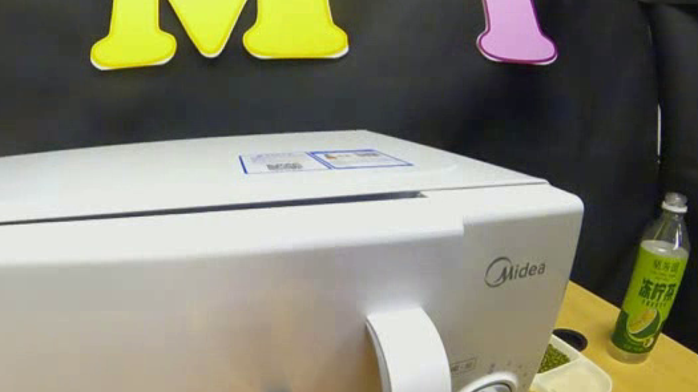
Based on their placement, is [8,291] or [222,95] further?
[222,95]

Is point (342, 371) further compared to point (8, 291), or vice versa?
point (342, 371)

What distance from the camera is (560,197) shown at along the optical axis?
16.4 centimetres

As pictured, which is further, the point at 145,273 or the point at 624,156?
the point at 624,156

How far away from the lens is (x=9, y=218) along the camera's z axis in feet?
0.380

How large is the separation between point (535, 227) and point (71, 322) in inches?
6.61

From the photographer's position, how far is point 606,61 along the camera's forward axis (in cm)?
68.4

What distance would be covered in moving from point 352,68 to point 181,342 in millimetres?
516

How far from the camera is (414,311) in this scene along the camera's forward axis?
14.2 cm

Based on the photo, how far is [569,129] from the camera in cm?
68.1

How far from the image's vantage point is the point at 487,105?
2.053 ft

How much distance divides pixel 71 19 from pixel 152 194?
46.1cm

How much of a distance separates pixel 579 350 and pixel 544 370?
0.079 m

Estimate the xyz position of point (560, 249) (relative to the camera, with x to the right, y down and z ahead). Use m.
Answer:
(0.090, 0.024, 0.163)

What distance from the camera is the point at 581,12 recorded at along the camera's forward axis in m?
0.656

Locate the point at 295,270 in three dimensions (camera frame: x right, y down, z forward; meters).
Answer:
(-0.016, 0.025, 0.125)

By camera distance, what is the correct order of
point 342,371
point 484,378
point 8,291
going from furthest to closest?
1. point 484,378
2. point 342,371
3. point 8,291

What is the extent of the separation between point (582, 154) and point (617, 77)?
0.691 ft

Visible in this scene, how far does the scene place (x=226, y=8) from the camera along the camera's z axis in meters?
0.491

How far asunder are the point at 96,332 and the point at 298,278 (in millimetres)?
68

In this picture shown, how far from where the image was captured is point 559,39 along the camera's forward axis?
0.651 meters

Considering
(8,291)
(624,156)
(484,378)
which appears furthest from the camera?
(624,156)

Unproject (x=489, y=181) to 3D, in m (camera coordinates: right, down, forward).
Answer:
(0.061, -0.008, 0.177)
